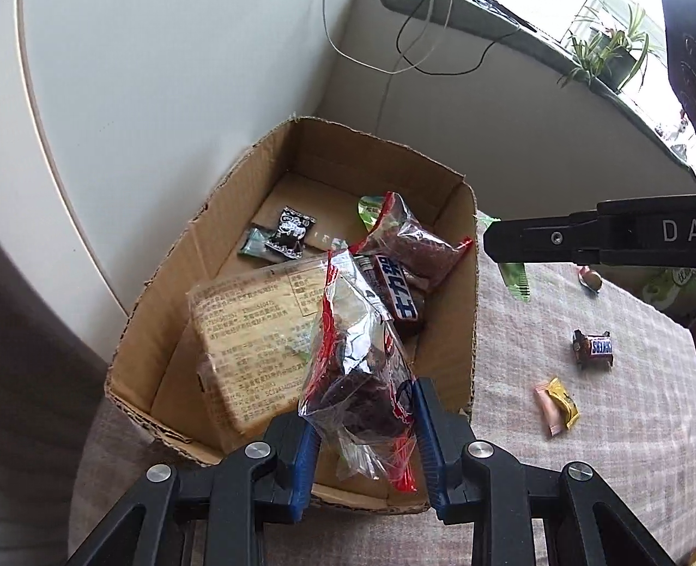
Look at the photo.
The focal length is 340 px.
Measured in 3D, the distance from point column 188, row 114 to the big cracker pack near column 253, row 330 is 15.9 centimetres.
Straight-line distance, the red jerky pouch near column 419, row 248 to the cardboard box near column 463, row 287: 3.9 centimetres.
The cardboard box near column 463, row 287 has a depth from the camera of 21.4 centimetres.
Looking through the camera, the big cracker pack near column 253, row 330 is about 16.9 centimetres away.
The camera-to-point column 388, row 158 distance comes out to 27.7 centimetres.
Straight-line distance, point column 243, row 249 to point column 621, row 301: 47.7 centimetres.
